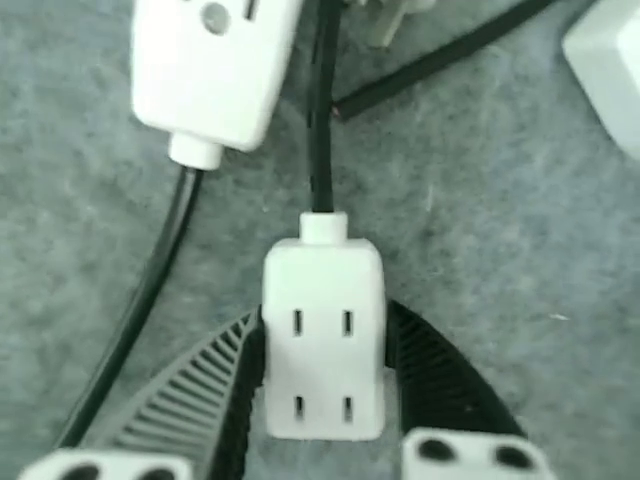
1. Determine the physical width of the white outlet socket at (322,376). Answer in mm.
Looks like 29 mm.
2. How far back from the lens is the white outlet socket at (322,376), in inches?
I'd estimate 4.3 in.
